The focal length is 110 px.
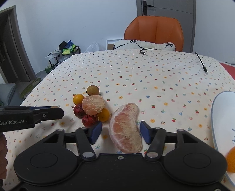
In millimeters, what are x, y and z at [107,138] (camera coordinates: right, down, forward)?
(-21, 64, 157)

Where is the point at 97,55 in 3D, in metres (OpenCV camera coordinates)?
(-0.097, -0.173, 0.429)

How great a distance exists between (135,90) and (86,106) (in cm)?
11.5

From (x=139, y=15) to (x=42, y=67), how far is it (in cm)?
234.1

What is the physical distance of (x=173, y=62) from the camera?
1.080 feet

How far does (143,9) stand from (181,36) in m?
0.98

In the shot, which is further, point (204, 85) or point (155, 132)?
point (204, 85)

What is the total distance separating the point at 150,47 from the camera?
709mm

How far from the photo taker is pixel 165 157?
52 mm

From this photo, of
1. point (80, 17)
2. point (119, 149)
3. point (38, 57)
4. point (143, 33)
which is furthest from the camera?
point (38, 57)

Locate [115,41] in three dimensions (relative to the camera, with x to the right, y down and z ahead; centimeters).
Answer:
(-8.5, -85.0, 152.4)

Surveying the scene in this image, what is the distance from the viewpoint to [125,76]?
0.922 ft

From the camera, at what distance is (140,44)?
72.9cm

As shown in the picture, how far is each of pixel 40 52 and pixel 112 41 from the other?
1670 mm

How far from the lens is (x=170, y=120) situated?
0.17 metres

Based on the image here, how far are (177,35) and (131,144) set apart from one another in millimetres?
771

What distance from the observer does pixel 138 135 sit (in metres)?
0.15

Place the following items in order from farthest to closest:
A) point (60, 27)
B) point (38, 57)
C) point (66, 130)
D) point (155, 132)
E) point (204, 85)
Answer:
point (38, 57) > point (60, 27) > point (204, 85) > point (66, 130) > point (155, 132)

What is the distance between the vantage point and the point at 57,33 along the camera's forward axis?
151.3cm

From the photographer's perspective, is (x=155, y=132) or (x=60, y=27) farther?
(x=60, y=27)

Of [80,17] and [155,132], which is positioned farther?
[80,17]

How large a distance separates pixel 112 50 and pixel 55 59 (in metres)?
1.75

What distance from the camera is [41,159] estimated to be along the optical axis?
0.137 feet
